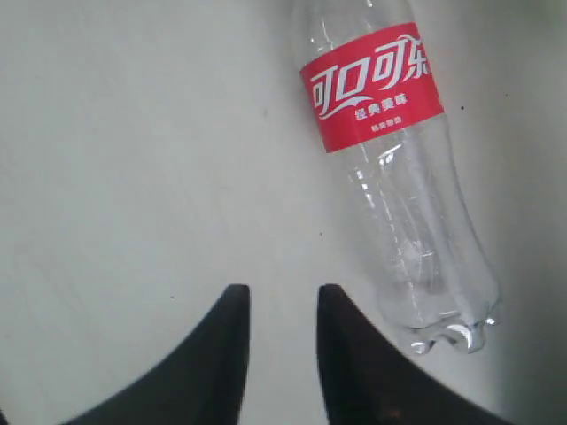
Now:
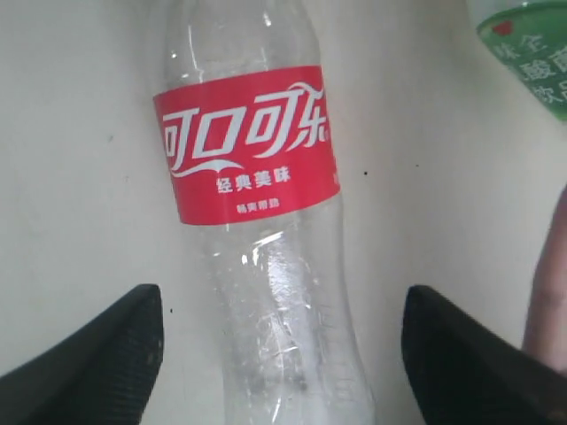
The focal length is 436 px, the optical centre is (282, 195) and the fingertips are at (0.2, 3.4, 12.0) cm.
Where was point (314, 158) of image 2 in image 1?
[422, 85]
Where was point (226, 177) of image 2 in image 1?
[361, 108]
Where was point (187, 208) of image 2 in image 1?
[334, 139]
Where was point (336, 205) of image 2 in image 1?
[443, 123]
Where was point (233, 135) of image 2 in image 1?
[363, 78]
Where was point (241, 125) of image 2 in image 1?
[368, 69]
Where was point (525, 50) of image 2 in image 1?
out of view
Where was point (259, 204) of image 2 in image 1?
[387, 122]
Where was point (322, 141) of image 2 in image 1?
[426, 74]
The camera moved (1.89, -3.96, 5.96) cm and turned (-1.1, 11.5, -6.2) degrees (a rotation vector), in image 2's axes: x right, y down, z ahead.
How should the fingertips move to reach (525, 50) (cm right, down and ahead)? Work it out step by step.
In image 1: out of view, so can't triangulate
Depth ≈ 16.5 cm
Right of the camera = (x − centre x) × depth ÷ focal length = (525 − 282) × 16.5 ÷ 436 = 9.2 cm
Down from the camera = (y − centre y) × depth ÷ focal length = (50 − 195) × 16.5 ÷ 436 = -5.5 cm
Offset = (right, down, depth) − fingertips = (9.2, -5.5, 16.5) − (0.2, 3.4, 12.0) = (9.0, -8.9, 4.5) cm
Between the fingers? no
